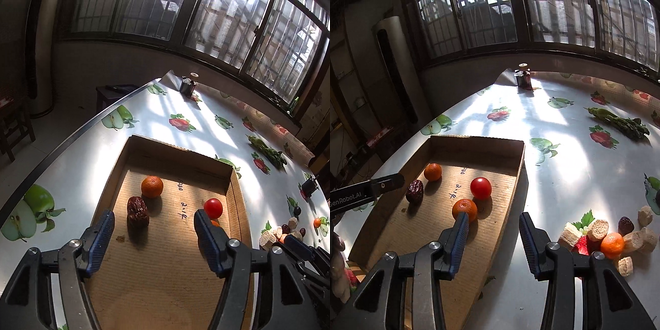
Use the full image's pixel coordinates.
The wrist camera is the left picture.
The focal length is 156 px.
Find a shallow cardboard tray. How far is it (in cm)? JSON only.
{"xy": [181, 254], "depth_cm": 17.8}
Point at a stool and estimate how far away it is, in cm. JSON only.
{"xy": [28, 123], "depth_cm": 100.6}
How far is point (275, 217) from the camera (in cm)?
26.3
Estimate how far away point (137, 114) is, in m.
0.357
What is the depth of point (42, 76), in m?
1.072
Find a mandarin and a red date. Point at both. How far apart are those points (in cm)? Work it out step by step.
Mandarin: pixel (152, 186), depth: about 20.7 cm
Red date: pixel (137, 212), depth: about 17.6 cm
Difference across the image: about 3.1 cm
Depth difference = 20.7 - 17.6 = 3.1 cm
Distance = sqrt(difference across the image^2 + depth difference^2) = sqrt(3.1^2 + 3.1^2) = 4.4 cm
